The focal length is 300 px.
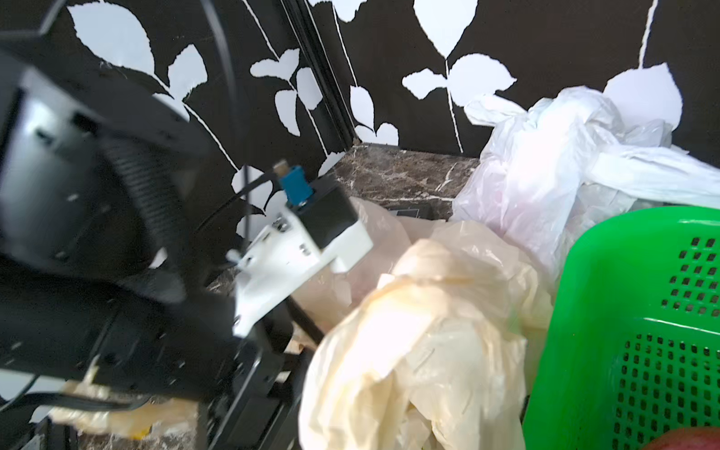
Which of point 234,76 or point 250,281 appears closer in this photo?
point 250,281

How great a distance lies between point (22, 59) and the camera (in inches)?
3.65

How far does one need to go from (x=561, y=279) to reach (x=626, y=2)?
299 millimetres

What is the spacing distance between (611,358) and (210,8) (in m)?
0.705

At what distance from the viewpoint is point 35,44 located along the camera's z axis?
101mm

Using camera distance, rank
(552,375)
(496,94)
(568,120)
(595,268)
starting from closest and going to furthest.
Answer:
(552,375) < (595,268) < (568,120) < (496,94)

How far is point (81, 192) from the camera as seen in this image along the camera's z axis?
100 millimetres

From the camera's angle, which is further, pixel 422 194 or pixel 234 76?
pixel 234 76

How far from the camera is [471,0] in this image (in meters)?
0.427

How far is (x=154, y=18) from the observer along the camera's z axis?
48.9 centimetres

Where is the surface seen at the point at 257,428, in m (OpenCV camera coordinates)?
(-0.052, 0.096, 0.145)

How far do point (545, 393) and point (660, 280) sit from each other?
0.516 ft

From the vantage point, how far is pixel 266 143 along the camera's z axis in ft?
2.143

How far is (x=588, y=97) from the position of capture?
29.6 centimetres

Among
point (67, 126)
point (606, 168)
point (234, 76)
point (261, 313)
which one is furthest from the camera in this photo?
point (234, 76)

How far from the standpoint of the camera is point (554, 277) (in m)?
0.242

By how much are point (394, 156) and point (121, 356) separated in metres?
0.561

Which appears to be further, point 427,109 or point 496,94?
point 427,109

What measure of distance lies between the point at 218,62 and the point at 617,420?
696 millimetres

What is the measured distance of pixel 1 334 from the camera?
111 mm

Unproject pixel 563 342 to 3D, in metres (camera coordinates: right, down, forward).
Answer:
(0.134, 0.073, 0.198)

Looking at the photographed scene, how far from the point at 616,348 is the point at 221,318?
318 millimetres

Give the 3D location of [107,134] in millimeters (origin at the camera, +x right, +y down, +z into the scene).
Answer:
(-80, -26, 97)
